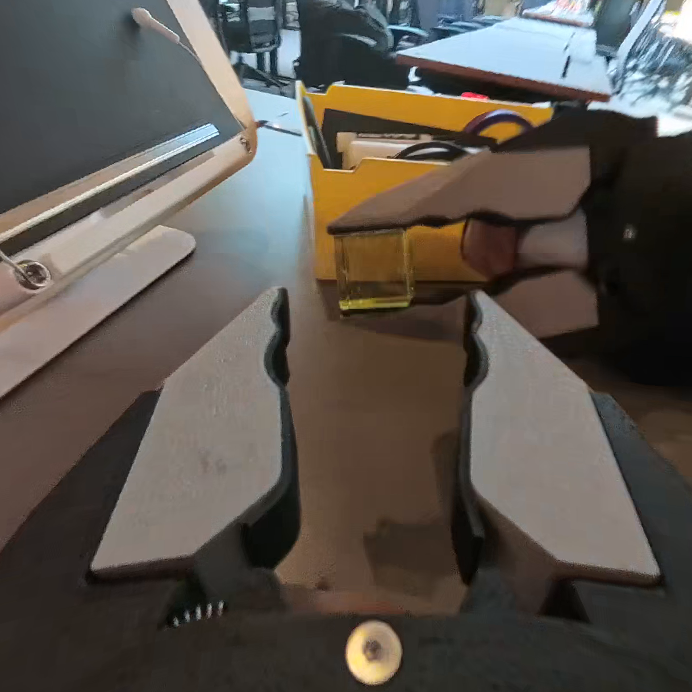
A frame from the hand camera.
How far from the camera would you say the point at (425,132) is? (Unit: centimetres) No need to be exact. 45 centimetres
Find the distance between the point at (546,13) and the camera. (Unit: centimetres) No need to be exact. 442 centimetres
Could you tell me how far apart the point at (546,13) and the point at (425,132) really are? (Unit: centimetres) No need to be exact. 548 centimetres
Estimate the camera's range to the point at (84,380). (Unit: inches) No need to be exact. 11 inches
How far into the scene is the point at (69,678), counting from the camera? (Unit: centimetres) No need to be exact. 5 centimetres
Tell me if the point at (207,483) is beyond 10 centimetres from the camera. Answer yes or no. No
